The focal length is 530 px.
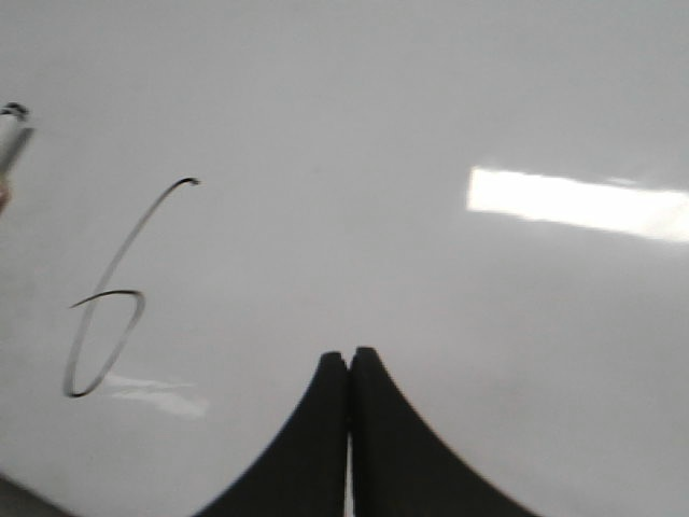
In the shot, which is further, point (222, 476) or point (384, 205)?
point (384, 205)

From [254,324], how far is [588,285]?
16.6 cm

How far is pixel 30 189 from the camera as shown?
1.245 feet

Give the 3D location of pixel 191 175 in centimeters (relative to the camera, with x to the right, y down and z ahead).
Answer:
(-10.1, -4.6, 33.9)

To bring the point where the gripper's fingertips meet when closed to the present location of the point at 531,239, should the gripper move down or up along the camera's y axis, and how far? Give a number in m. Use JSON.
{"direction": "up", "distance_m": 0.036}

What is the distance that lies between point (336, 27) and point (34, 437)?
310 millimetres

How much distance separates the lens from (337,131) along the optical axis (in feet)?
1.04

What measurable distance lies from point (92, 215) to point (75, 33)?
191mm

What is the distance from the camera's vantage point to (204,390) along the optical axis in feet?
0.91

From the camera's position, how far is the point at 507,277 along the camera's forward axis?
0.828 ft

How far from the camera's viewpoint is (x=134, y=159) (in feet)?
1.18

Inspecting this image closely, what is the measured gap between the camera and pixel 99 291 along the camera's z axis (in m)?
0.32

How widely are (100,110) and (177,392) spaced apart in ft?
0.75

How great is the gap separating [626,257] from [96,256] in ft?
0.98

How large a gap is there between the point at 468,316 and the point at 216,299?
5.46 inches

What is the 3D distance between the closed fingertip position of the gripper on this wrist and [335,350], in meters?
0.15

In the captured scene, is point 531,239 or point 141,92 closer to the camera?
point 531,239

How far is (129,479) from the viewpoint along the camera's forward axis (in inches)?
10.66

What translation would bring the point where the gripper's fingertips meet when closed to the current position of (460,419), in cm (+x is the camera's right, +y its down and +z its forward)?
(4.9, 4.5, 11.8)

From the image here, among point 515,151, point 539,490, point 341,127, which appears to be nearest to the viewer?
point 539,490

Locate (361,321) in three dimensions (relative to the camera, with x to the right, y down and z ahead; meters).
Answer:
(0.006, 0.037, 0.265)

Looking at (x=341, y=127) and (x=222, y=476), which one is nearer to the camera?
(x=222, y=476)

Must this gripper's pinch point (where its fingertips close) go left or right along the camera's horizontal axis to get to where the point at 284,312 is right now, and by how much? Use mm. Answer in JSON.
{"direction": "left", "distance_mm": 35}

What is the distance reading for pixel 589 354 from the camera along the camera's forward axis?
9.04 inches

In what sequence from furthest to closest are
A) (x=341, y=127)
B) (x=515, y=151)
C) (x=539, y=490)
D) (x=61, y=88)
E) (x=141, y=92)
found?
(x=61, y=88)
(x=141, y=92)
(x=341, y=127)
(x=515, y=151)
(x=539, y=490)

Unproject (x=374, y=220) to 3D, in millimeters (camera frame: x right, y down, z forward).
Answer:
(14, -15, 286)

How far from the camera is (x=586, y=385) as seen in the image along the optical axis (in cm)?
22.6
